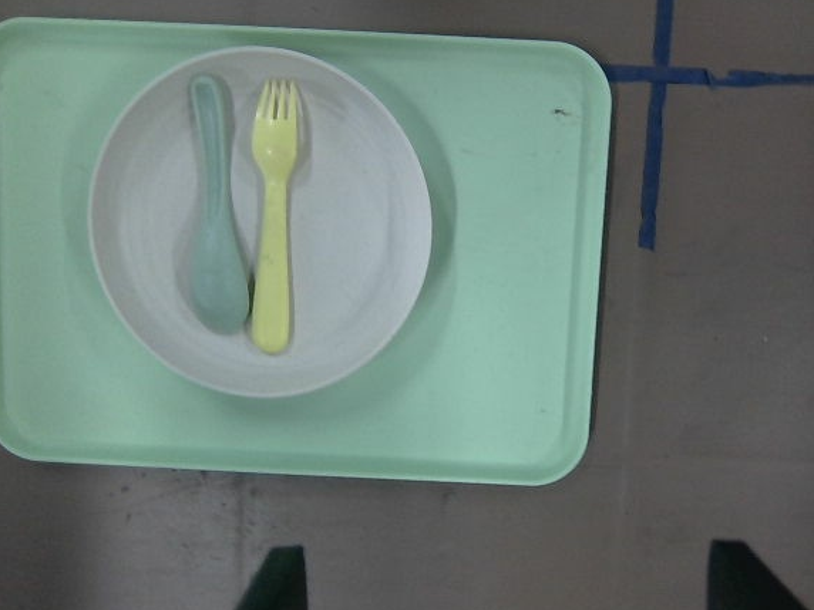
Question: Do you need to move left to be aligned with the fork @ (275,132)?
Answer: Yes.

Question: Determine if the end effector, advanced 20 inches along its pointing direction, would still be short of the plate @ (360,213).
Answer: No.

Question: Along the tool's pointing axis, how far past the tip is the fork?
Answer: 9 inches.

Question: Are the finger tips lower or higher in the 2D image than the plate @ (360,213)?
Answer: Lower.

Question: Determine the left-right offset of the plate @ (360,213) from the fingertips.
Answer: 3 inches to the left.

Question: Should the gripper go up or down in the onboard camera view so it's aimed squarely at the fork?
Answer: Up.

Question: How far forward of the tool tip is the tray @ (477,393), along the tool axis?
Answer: 10 inches.

